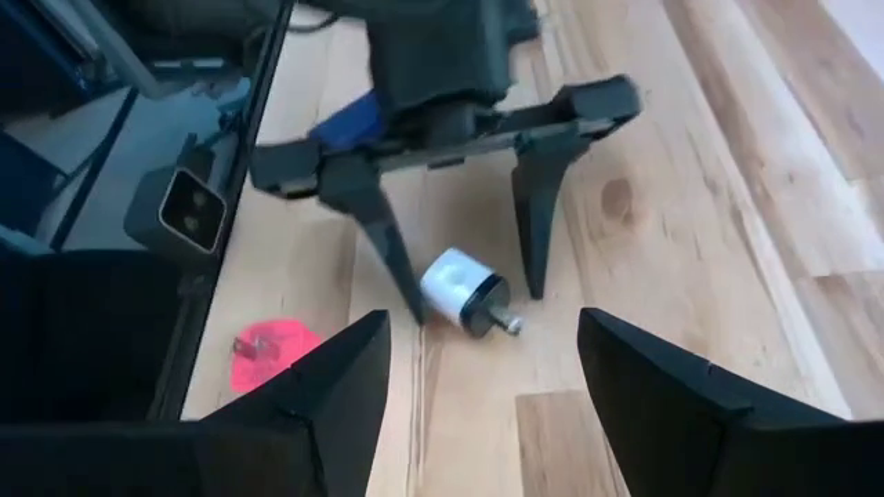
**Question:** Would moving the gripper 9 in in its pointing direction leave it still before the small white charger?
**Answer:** No.

